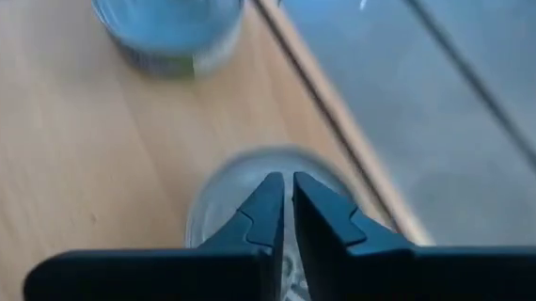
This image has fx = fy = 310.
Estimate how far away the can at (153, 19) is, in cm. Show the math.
Real span ≈ 7.7 cm
Opposite edges: (99, 19), (241, 19)
Span in the image = 241 - 99 = 142 px
Depth = focal length · real span / span in the image = 310 · 7.7 / 142 = 16.8 cm
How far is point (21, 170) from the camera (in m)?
0.16
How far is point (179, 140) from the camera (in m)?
0.18
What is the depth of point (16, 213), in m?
0.15
